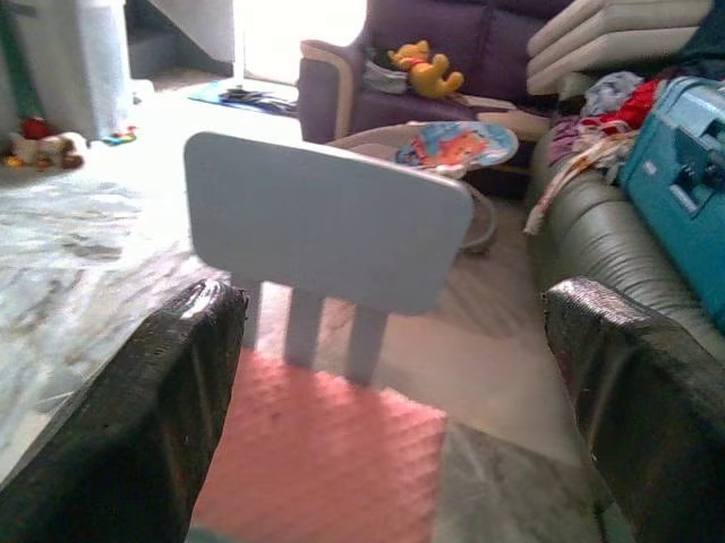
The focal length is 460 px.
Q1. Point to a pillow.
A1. column 330, row 464

